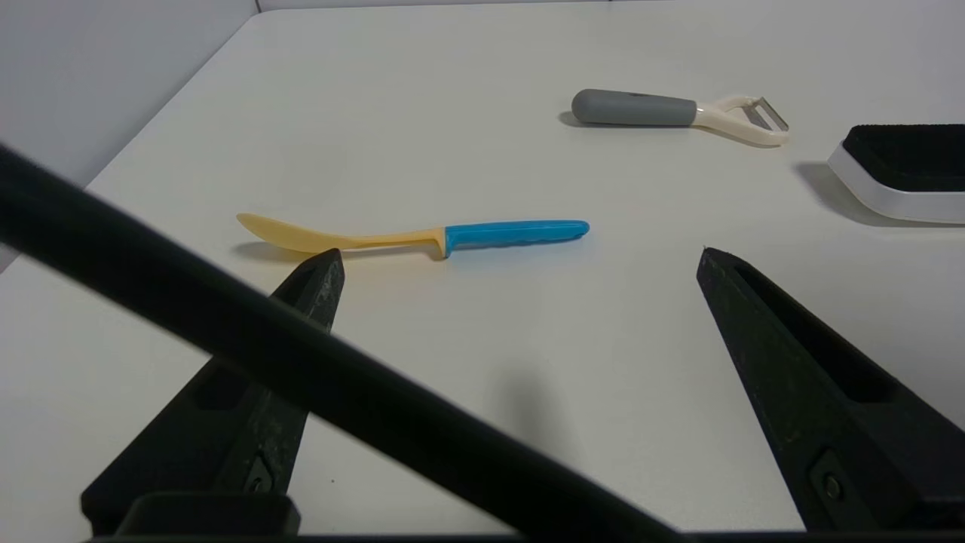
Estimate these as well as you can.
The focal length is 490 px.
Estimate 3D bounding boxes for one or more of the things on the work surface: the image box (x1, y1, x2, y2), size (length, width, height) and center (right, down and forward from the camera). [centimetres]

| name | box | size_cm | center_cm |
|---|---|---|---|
| yellow and blue spoon | [237, 213, 590, 258] | [17.4, 1.4, 2.0] | [-3.3, -1.6, 24.9] |

